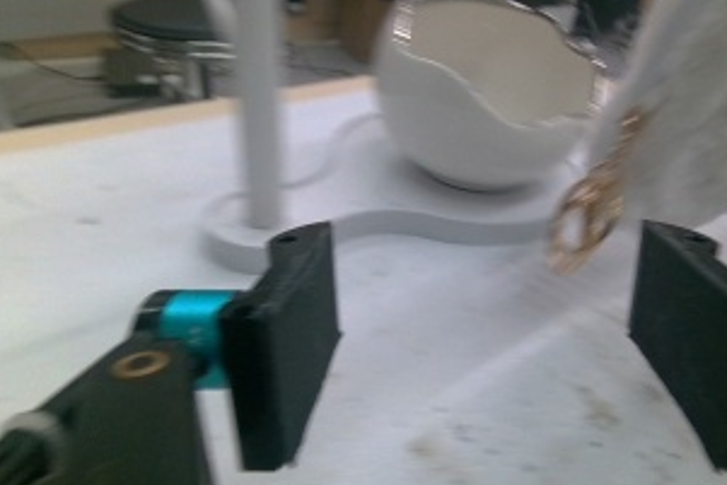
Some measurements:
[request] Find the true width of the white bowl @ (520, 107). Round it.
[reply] Approximately 12 cm.
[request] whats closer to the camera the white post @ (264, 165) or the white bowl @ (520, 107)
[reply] The white post.
